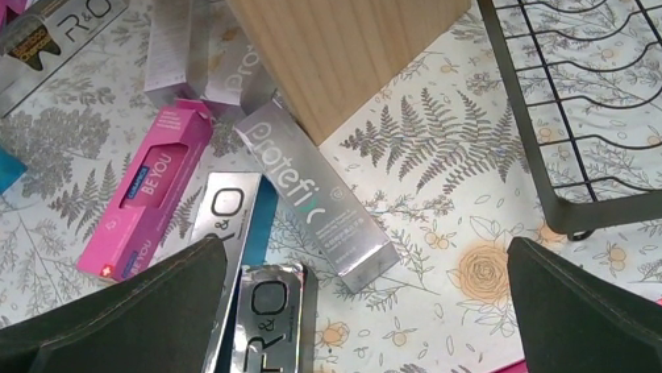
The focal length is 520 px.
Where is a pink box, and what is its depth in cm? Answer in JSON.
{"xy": [124, 243], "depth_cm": 40.4}
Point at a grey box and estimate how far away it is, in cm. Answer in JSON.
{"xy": [356, 244], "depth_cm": 35.6}
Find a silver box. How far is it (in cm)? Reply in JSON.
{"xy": [48, 33], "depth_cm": 54.9}
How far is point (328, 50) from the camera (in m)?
0.385
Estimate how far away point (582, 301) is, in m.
0.097
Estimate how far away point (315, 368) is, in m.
0.360
